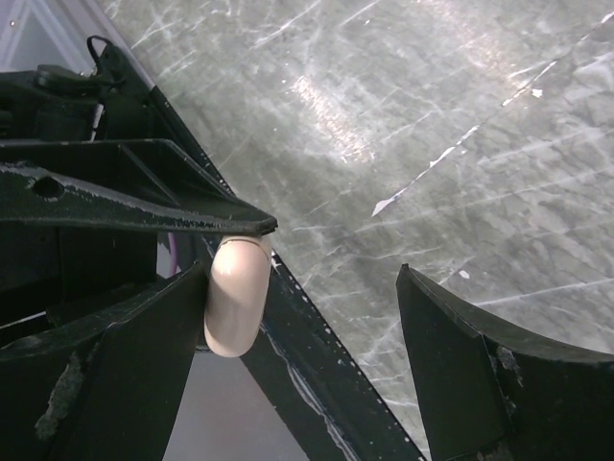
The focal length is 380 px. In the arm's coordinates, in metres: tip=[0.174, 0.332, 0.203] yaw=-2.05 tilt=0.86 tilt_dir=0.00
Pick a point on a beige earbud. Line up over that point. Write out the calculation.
Beige earbud: at (242, 261)
Going straight down, the gripper lands at: (416, 223)
Error right in the picture ≈ -0.015 m
Error up in the picture ≈ 0.008 m (measured in the arm's xy plane; from this camera angle, the point appears below the landing spot)
Picture right, in the arm's axes = (cos(yaw), sin(yaw)) = (cos(-2.05), sin(-2.05)) = (-0.461, -0.887)
Picture up, in the arm's axes = (-sin(yaw), cos(yaw)) = (0.887, -0.461)
Move = error right × picture right + error up × picture up = -0.015 × (-0.461, -0.887) + 0.008 × (0.887, -0.461) = (0.014, 0.010) m
New position = tip + move = (0.174, 0.332) + (0.014, 0.010) = (0.188, 0.342) m
Length of the move = √(0.014² + 0.010²) = 0.017 m
Lined up to begin with (within 0.02 m)? 0.017 < 0.02, so yes
